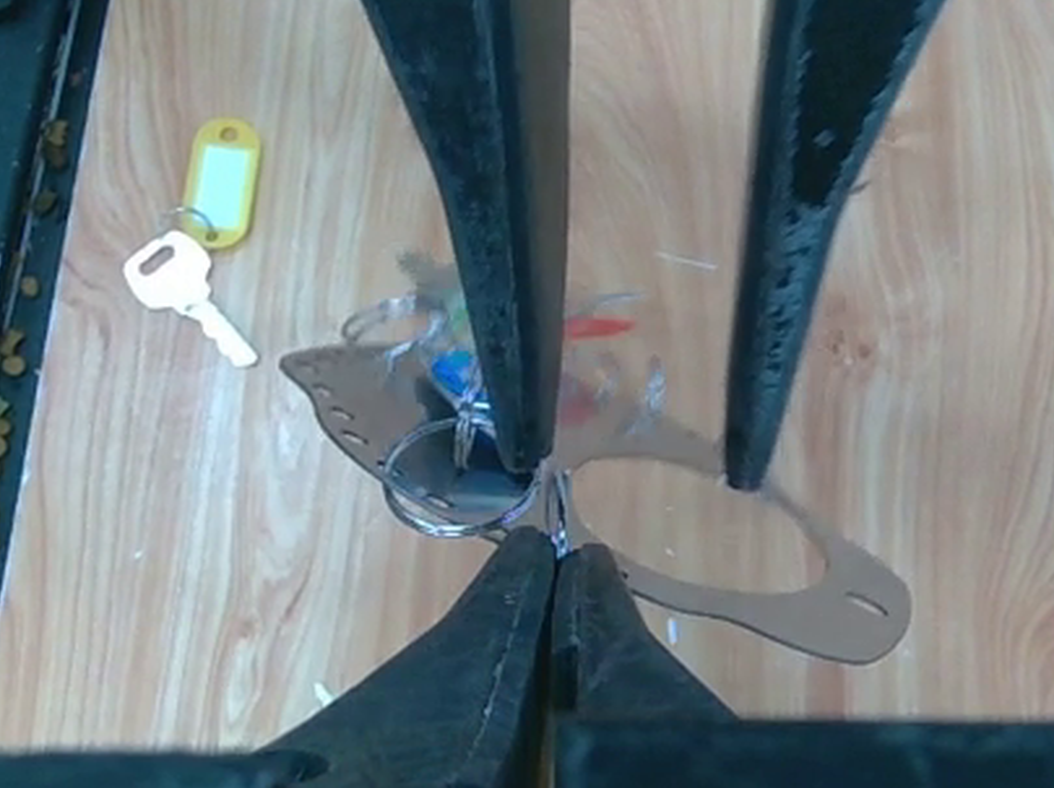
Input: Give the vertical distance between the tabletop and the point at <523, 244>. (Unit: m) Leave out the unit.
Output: 0.265
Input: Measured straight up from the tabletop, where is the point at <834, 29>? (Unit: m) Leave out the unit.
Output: 0.291
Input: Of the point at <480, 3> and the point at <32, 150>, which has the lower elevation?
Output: point at <32, 150>
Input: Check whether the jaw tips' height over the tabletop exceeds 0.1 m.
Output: Yes
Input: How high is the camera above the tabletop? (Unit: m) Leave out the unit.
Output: 0.369
